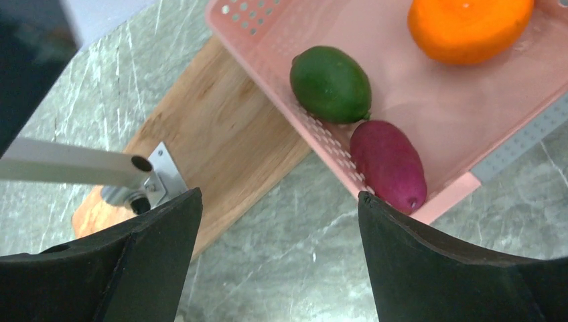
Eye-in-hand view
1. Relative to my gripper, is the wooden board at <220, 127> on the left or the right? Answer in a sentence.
To grasp the wooden board at <220, 127>, the jaws have to slide left.
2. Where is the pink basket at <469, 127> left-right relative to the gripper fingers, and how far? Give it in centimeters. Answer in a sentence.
Measured sideways from the fingers, the position of the pink basket at <469, 127> is 16.1 centimeters to the right.
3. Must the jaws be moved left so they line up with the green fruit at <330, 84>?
No.
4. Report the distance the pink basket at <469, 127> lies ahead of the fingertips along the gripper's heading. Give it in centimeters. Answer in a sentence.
The approach depth from the fingertips to the pink basket at <469, 127> is about 10.1 centimeters.
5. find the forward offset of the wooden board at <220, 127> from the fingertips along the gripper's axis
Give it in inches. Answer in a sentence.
The fingertips would draw even with the wooden board at <220, 127> after a forward move of 7.4 inches.
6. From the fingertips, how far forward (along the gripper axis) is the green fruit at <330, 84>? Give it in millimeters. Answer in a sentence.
Measured along the approach axis, the fingertips are short of the green fruit at <330, 84> by 134 millimeters.
